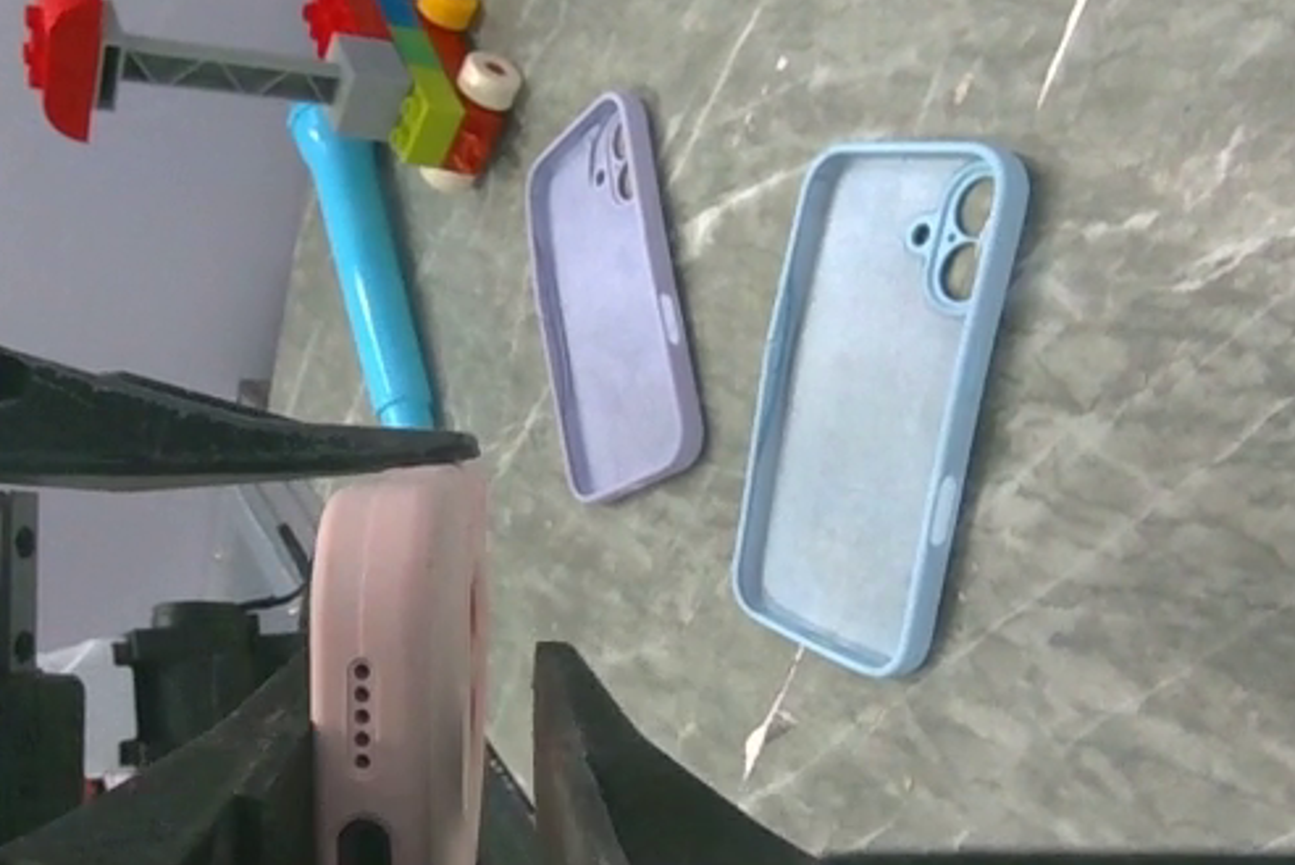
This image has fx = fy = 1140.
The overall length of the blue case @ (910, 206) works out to 0.154 meters.
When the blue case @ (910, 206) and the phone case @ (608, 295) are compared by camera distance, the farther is the phone case.
